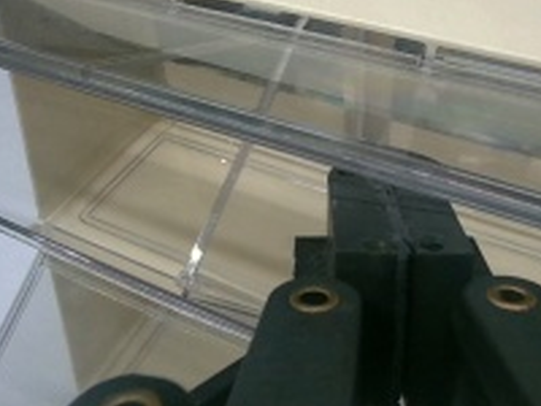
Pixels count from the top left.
(1) How much distance separates the camera from point column 136, row 331?
Solution: 38.4 centimeters
(2) Tell me the distance from the camera to point column 461, row 288.
Solution: 7.9 centimeters
(3) Which one's further back, point column 382, row 217 or point column 469, row 331?
Solution: Point column 382, row 217
(4) Which has the larger distance to the camera, point column 209, row 9 or point column 128, row 334?
Solution: Point column 128, row 334
(5) Taking 10 centimeters as the threshold, is point column 328, row 55 beyond it from the camera?
Solution: Yes
